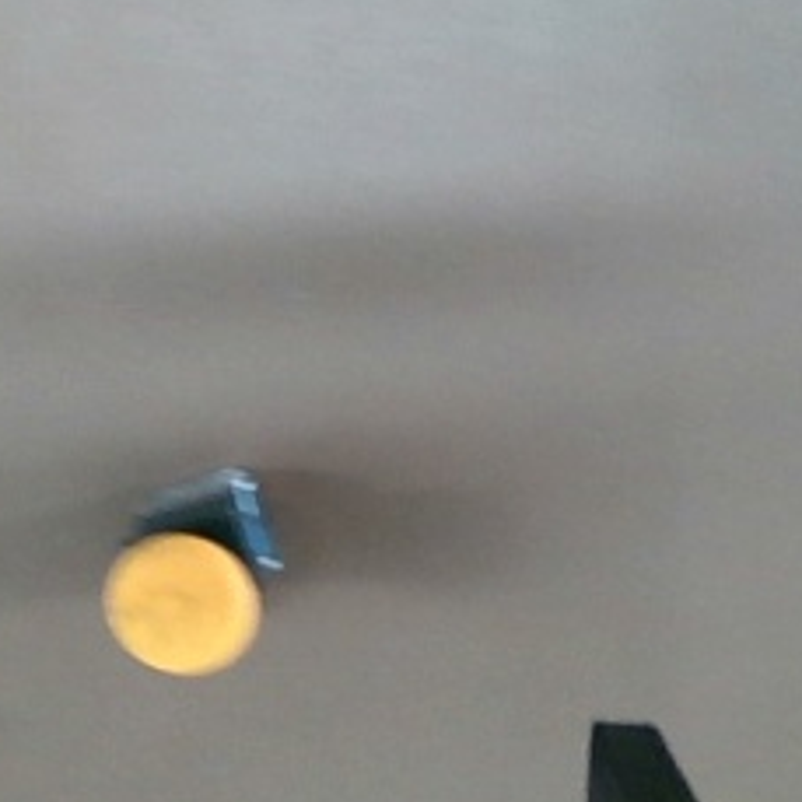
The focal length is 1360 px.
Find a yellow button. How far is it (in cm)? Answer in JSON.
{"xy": [180, 590], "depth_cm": 36.3}
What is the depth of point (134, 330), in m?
0.436
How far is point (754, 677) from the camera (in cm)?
44.0
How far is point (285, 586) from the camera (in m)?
0.443
